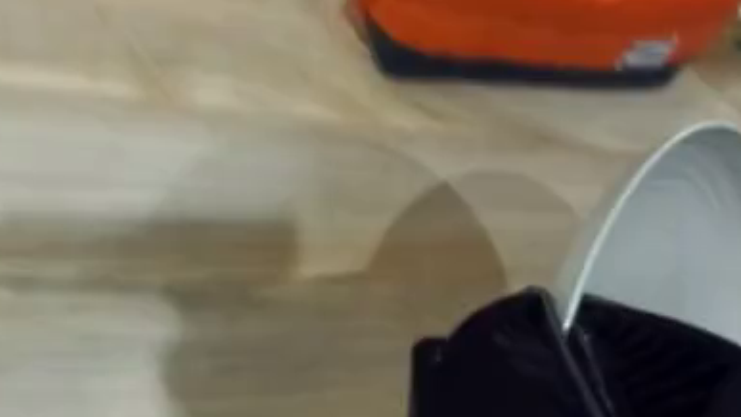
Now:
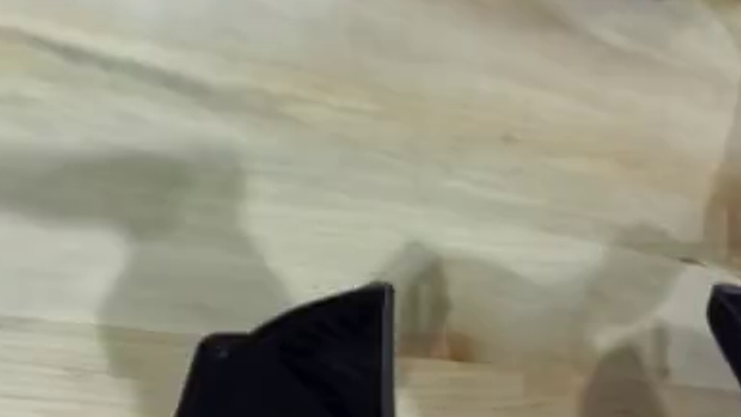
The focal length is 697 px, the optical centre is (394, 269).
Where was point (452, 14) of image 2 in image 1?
[432, 155]
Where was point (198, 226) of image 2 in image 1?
out of view
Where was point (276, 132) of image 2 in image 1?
[261, 320]
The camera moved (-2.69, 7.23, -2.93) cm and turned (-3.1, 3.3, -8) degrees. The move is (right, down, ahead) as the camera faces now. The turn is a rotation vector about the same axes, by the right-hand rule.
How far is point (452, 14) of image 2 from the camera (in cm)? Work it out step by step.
In image 1: (432, 155)
Lens distortion: small
Corrected for the turn = (432, 155) rotated by (3.1, -3.3, 8) degrees = (410, 120)
Disparity in y = 120 - 14 = 106 px
Pixels from centre = 120 - 269 = -149 px
Depth = (focal length · move down - pixels from centre · move ahead) / disparity = (697 · 7.23 - (-149) · (-2.93)) / 106 = (5039.31 - 436.57) / 106 = 4602.74 / 106 = 43.4 cm
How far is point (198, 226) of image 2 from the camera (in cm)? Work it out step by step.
In image 1: out of view, so can't triangulate
Estimated depth ≈ 37.6 cm
